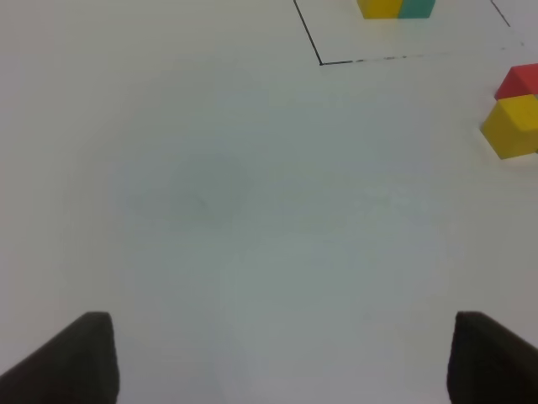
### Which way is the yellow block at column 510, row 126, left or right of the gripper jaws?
Right, as far as I can tell.

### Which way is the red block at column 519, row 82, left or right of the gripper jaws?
Right, as far as I can tell.

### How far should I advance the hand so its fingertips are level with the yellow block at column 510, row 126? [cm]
32.7 cm.

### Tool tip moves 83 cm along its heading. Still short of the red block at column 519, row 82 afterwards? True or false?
false

